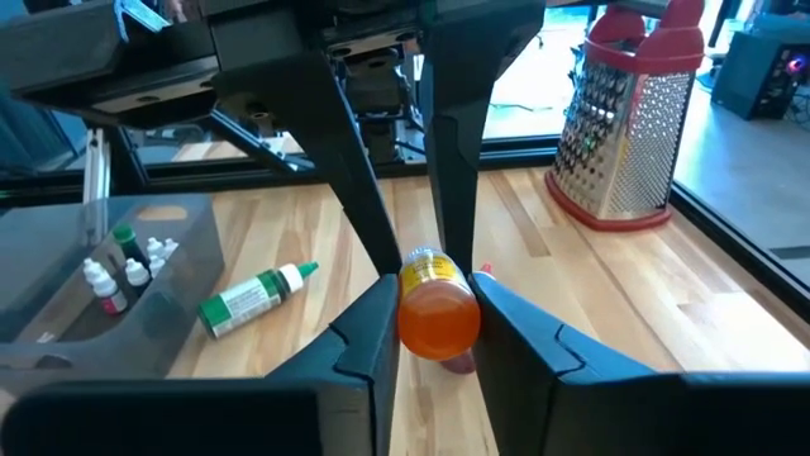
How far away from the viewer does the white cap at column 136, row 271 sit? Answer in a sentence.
In this image, the depth of the white cap at column 136, row 271 is roughly 40.1 cm.

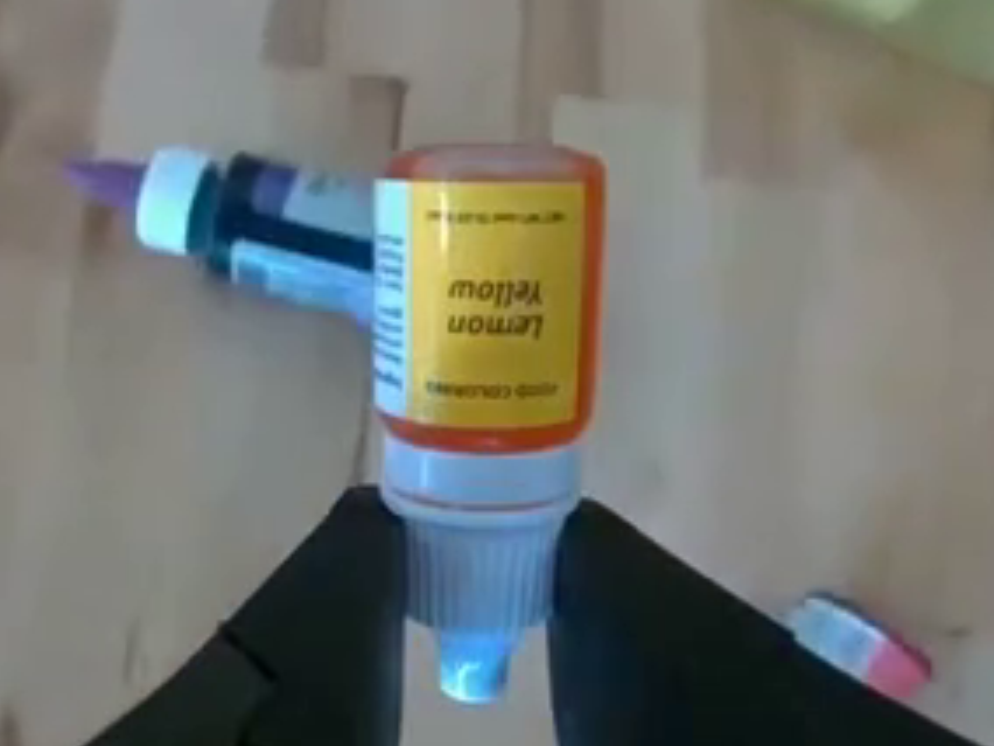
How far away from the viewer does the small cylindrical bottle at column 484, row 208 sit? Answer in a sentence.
In this image, the depth of the small cylindrical bottle at column 484, row 208 is roughly 8.7 cm.

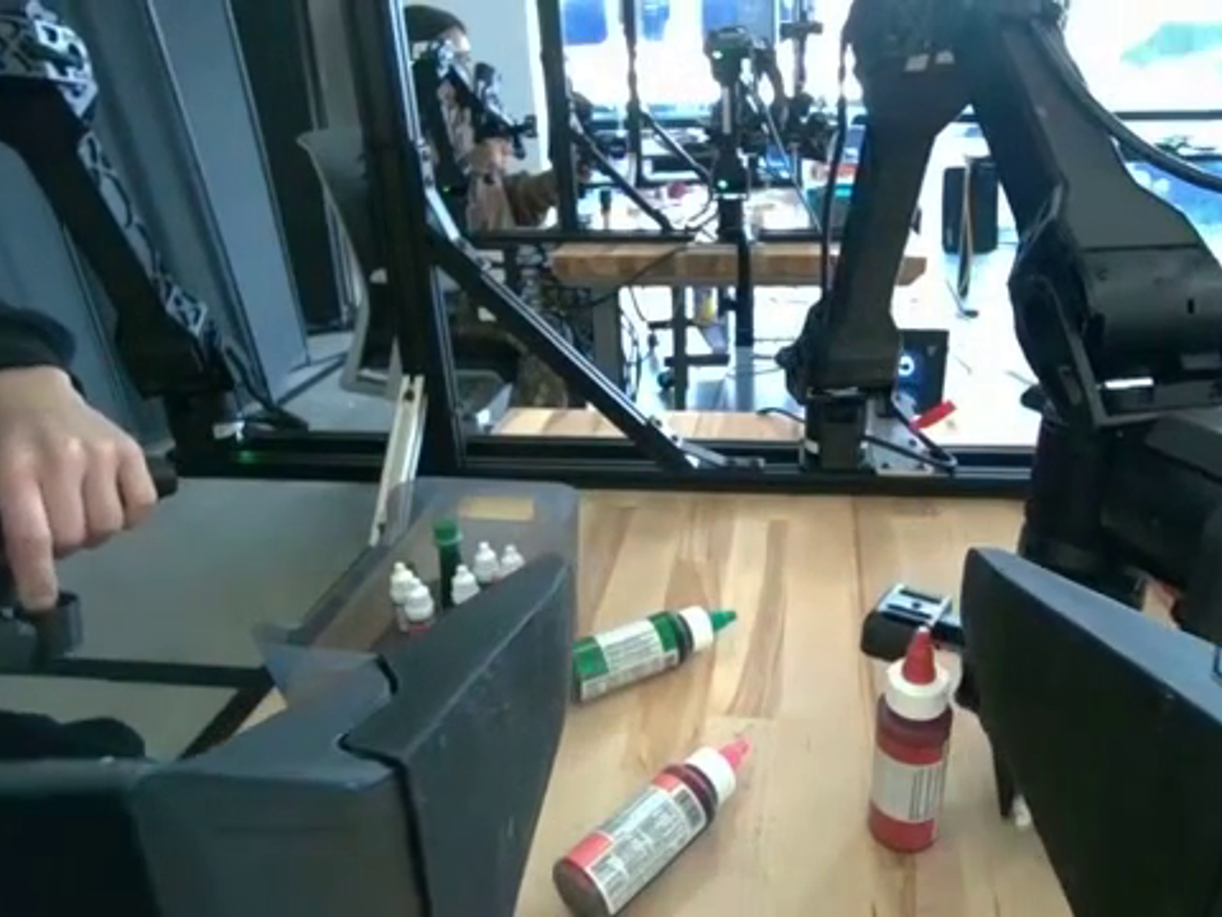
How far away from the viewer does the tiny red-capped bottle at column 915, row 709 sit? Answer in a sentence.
In this image, the depth of the tiny red-capped bottle at column 915, row 709 is roughly 36.6 cm.

